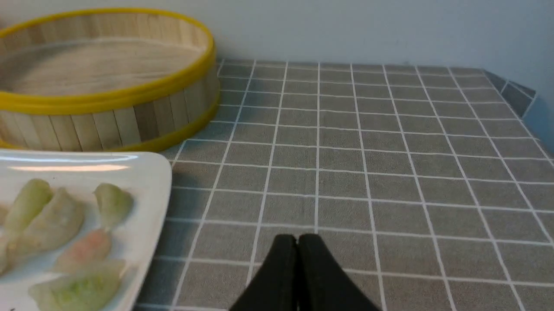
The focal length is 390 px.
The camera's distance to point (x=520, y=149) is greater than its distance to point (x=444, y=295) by 143 mm.
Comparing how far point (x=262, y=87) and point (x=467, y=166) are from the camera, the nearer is point (x=467, y=166).
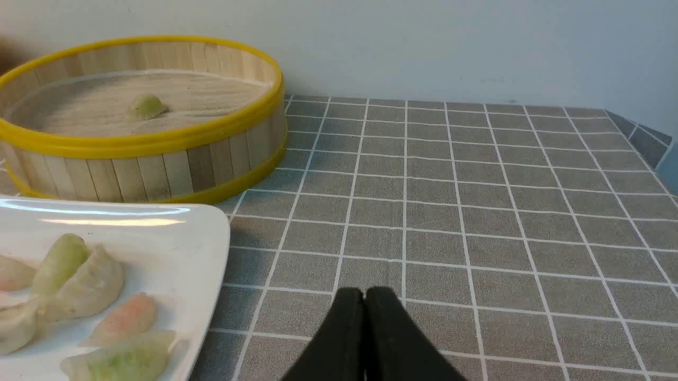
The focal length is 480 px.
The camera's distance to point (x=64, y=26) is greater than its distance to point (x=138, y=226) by 205 mm.
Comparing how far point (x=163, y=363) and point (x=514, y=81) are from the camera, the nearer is point (x=163, y=363).
